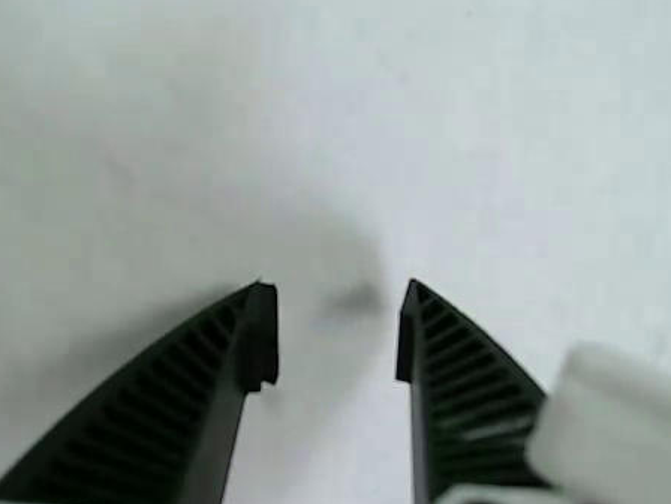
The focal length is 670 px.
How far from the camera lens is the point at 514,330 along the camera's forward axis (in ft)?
0.47

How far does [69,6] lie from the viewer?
11.7 cm

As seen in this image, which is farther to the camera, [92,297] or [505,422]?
[92,297]

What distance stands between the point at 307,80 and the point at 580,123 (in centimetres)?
5.8

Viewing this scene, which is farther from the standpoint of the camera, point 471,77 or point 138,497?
point 471,77

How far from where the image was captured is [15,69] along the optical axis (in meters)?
0.12

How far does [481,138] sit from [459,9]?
2.6 cm

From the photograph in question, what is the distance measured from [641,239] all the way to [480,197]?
3.8cm

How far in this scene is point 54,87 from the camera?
11.8 centimetres

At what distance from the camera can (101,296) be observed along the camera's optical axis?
0.12 meters

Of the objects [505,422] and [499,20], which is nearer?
[505,422]

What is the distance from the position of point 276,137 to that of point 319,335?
39mm

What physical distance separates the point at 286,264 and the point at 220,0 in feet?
0.17

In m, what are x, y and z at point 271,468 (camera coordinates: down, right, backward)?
(0.042, -0.012, -0.133)

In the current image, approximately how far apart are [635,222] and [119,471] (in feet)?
0.38

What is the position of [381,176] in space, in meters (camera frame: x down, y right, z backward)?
(-0.015, 0.009, -0.133)

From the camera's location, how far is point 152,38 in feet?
0.40

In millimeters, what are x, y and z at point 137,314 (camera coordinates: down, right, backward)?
(11, -37, -125)

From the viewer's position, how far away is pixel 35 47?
11.6 centimetres

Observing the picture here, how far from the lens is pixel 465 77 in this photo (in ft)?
0.44

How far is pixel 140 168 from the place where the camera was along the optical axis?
12.3cm
